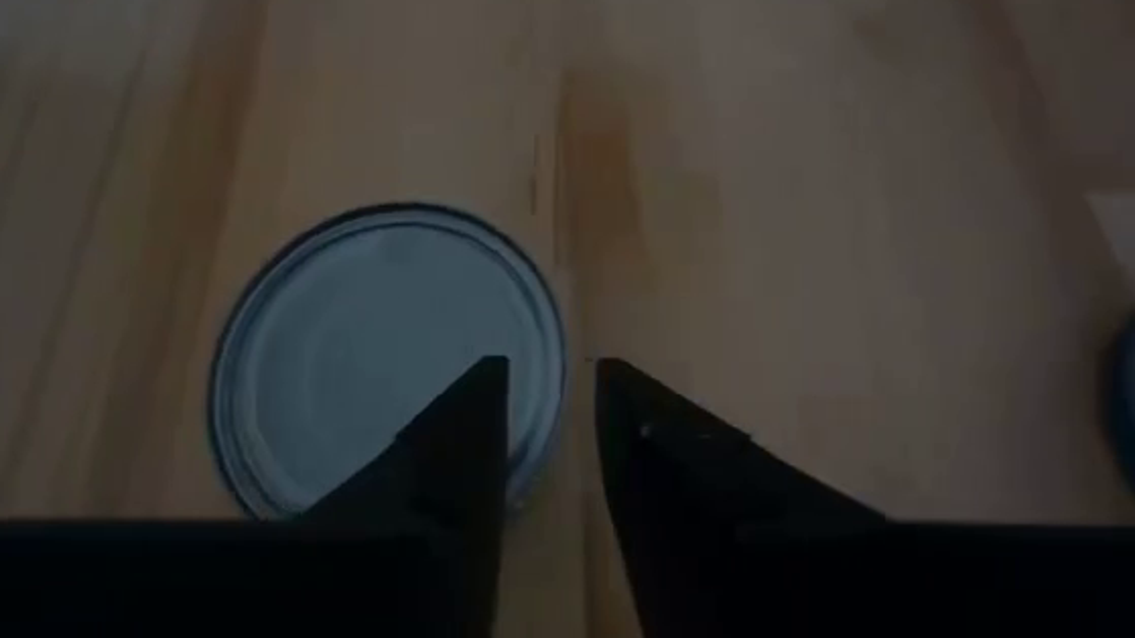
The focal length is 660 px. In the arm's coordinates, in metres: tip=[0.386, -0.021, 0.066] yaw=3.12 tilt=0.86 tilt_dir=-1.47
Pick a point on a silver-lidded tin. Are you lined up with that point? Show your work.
Silver-lidded tin: pixel (403, 293)
Spot straight below the gripper: (577, 473)
Offset right in the picture ≈ -0.038 m
Offset up in the picture ≈ 0.035 m
Picture right, in the arm's axes = (cos(yaw), sin(yaw)) = (cos(3.12), sin(3.12)) = (-1.000, 0.022)
Picture up, in the arm's axes = (-sin(yaw), cos(yaw)) = (-0.022, -1.000)
Move = offset right · picture right + offset up · picture up = -0.038 · (-1.000, 0.022) + 0.035 · (-0.022, -1.000) = (0.037, -0.036) m
New position = tip + move = (0.386, -0.021) + (0.037, -0.036) = (0.423, -0.057) m
Length of the move = √(0.037² + (-0.036)²) = 0.052 m
Lined up (within 0.02 m)? 0.052 ≥ 0.02, so no
